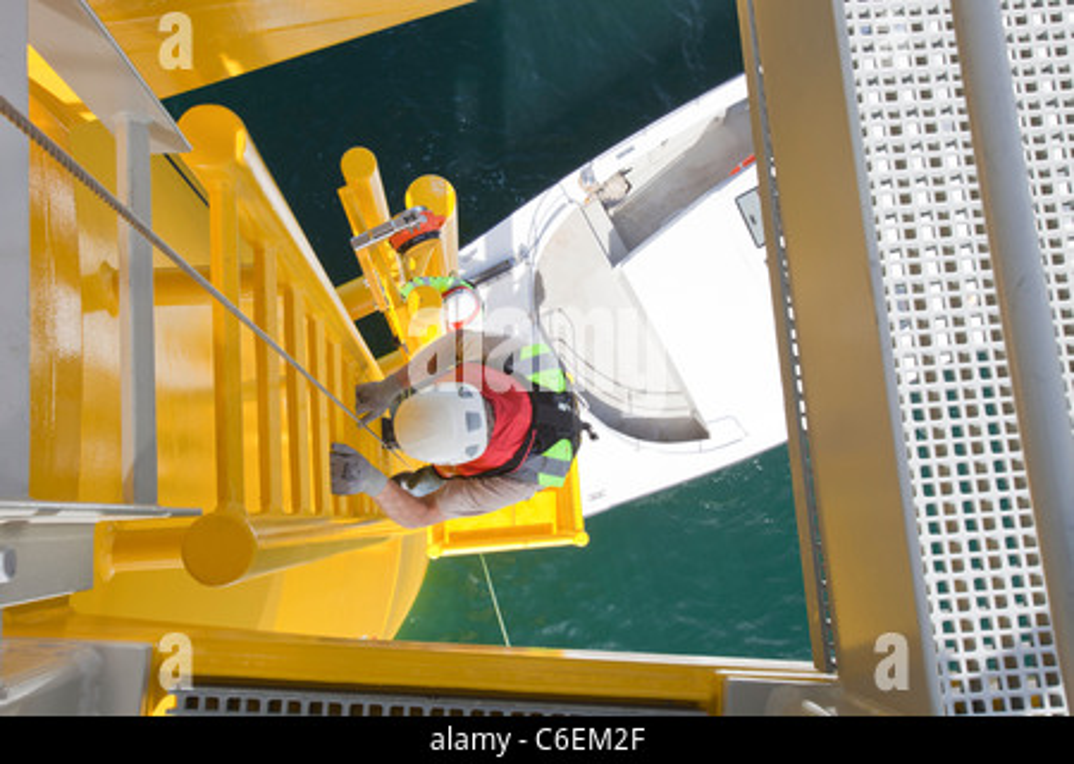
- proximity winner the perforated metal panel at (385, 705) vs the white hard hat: The perforated metal panel
